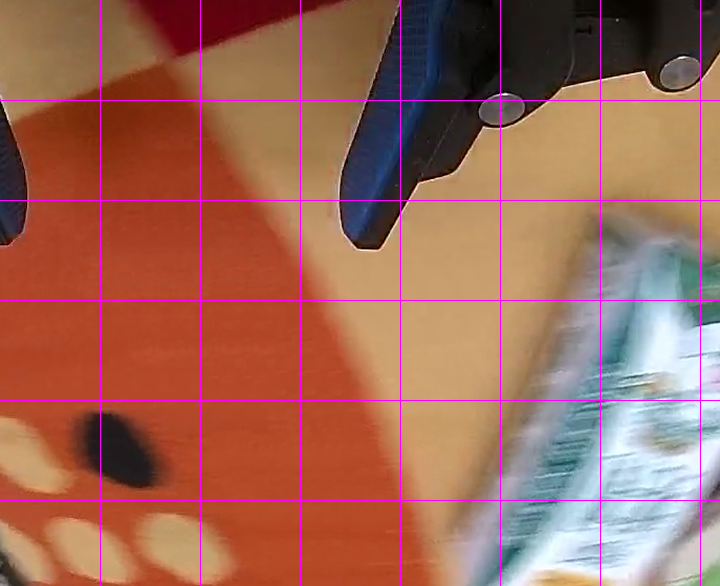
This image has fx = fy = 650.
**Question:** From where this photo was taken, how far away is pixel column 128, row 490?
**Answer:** approximately 20.4 centimeters

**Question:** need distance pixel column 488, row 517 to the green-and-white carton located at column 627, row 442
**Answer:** approximately 5.2 centimeters

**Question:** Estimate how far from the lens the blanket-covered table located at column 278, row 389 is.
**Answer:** approximately 18.5 centimeters

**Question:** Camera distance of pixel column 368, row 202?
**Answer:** approximately 10.9 centimeters

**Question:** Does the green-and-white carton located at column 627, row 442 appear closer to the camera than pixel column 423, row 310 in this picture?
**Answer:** yes

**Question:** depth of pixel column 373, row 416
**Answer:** approximately 18.8 centimeters

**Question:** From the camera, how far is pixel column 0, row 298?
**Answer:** approximately 17.5 centimeters

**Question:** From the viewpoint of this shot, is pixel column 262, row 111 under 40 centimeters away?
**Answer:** yes

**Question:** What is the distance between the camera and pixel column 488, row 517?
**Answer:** approximately 17.6 centimeters

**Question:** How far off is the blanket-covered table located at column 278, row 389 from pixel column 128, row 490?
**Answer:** approximately 7.0 centimeters

